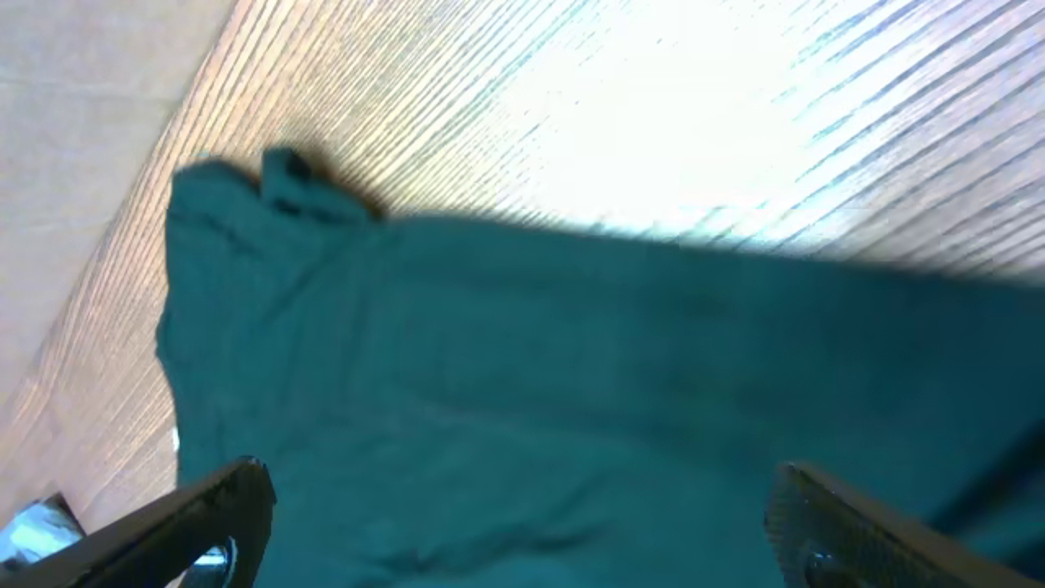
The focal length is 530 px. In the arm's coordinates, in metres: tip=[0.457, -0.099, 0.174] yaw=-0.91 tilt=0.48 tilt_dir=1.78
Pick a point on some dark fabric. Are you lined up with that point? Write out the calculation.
Dark fabric: at (520, 399)
Going straight down, the gripper lands at: (678, 290)
Error right in the image ~ -0.084 m
Error up in the image ~ -0.073 m
Image right, in the arm's axes = (cos(yaw), sin(yaw)) = (cos(-0.91), sin(-0.91)) = (0.614, -0.790)
Image up, in the arm's axes = (-sin(yaw), cos(yaw)) = (0.790, 0.614)
Move = error right * image right + error up * image up = -0.084 * (0.614, -0.790) + (-0.073) * (0.790, 0.614) = (-0.109, 0.022) m
Target = tip + move = (0.457, -0.099) + (-0.109, 0.022) = (0.348, -0.077) m
Length of the move = sqrt((-0.109)**2 + 0.022**2) = 0.111 m
Lined up (within 0.02 m)? 0.111 >= 0.02, so no
